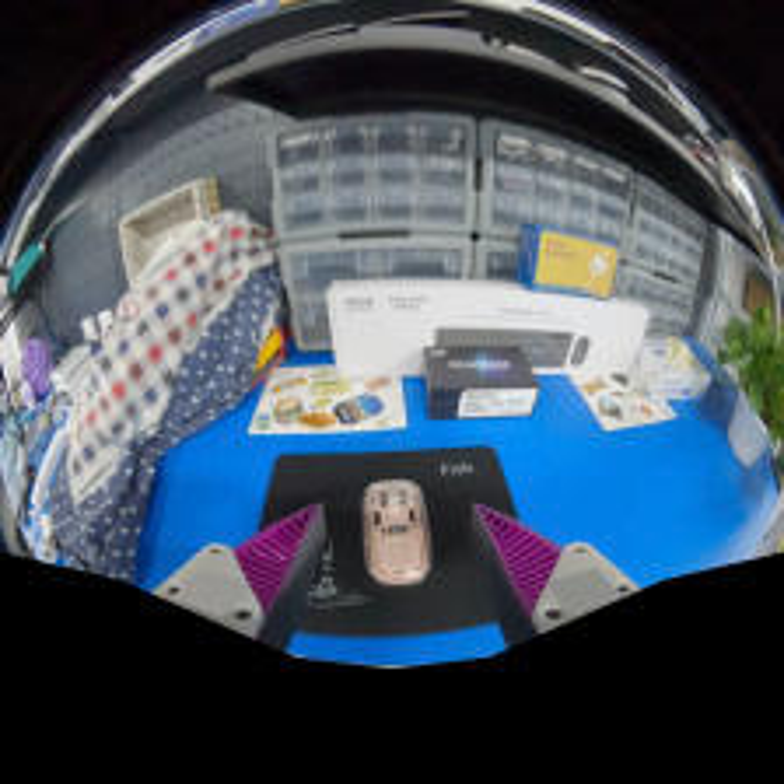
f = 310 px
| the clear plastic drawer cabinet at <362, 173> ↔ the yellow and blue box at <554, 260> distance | 11.3 inches |
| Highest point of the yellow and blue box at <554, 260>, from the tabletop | 9.1 inches |
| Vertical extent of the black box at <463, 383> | 2.3 inches |
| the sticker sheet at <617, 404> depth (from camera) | 15.8 inches |
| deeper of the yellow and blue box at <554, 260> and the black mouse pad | the yellow and blue box |
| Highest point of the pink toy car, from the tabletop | 0.9 inches |
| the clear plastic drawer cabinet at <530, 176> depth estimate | 12.7 inches |
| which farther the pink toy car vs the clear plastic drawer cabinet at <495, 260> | the clear plastic drawer cabinet |
